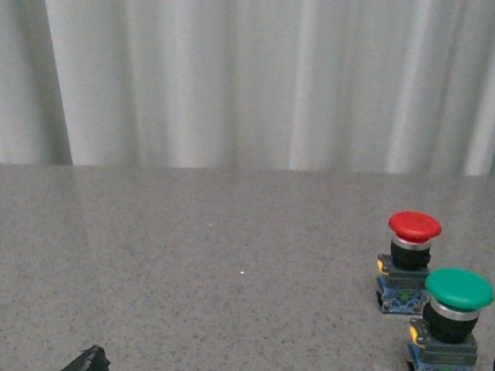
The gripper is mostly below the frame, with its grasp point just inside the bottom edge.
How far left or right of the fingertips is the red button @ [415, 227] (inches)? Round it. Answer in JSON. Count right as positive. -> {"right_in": 4}
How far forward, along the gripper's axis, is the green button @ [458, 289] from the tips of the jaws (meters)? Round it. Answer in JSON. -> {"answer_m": 0.14}
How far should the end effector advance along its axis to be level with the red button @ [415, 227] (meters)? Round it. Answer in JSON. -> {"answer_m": 0.22}
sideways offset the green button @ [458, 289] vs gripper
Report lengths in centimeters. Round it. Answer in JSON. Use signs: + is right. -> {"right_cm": 11}
